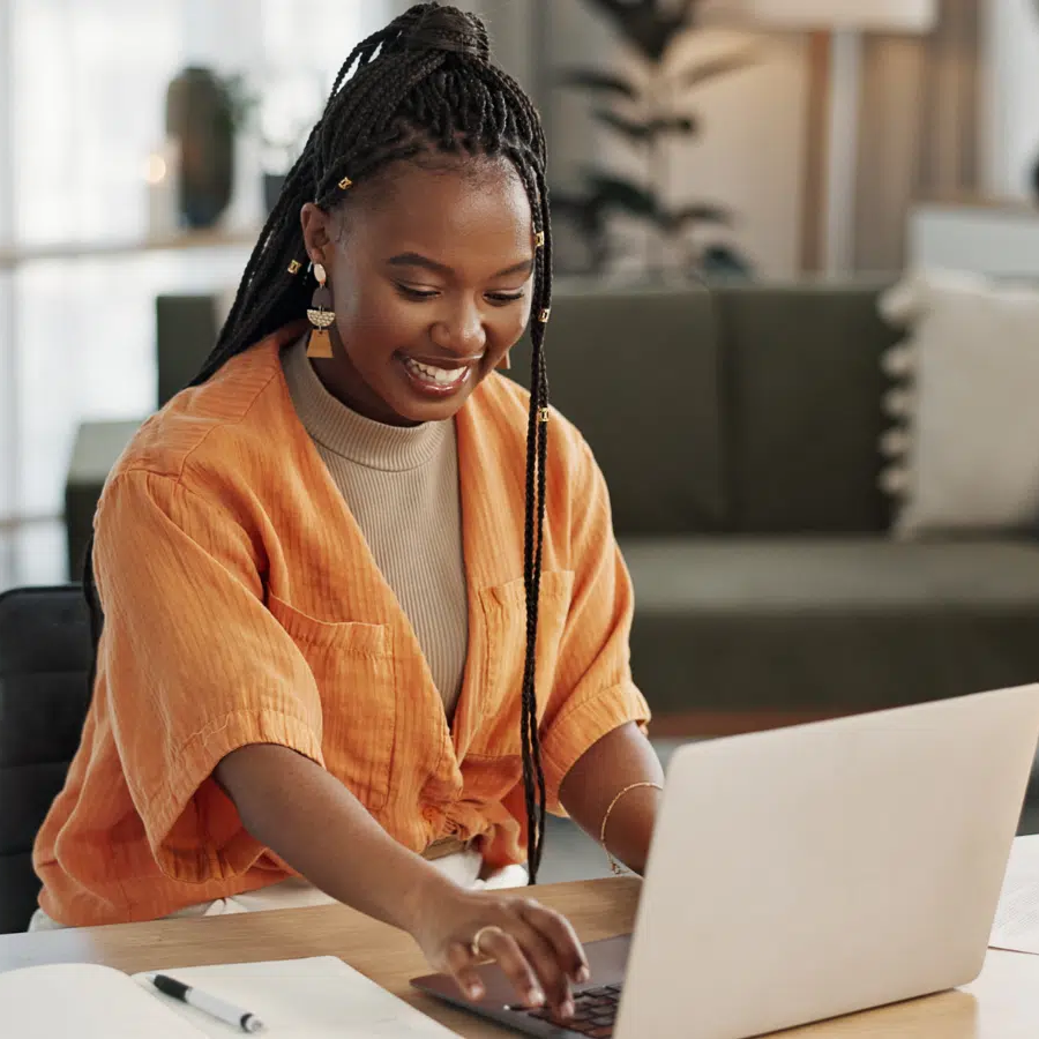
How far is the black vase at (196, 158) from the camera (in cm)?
516.4
